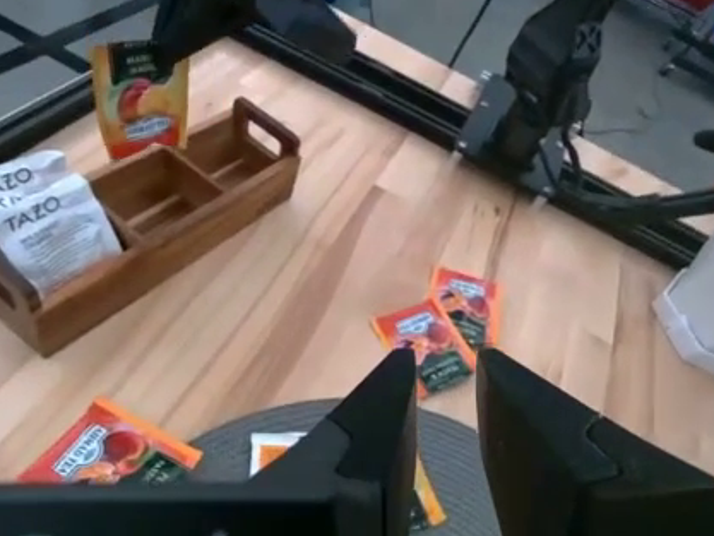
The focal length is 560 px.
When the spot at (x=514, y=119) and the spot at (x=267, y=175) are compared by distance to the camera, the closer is the spot at (x=267, y=175).
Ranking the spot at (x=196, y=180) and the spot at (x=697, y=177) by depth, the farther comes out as the spot at (x=697, y=177).
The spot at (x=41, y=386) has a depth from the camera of 35 centimeters.
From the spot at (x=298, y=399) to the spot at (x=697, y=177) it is 289 centimeters.
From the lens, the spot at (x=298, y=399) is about 39 centimeters away.
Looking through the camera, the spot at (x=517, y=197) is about 62 centimeters away.
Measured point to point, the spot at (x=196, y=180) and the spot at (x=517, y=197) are 36 centimeters apart.
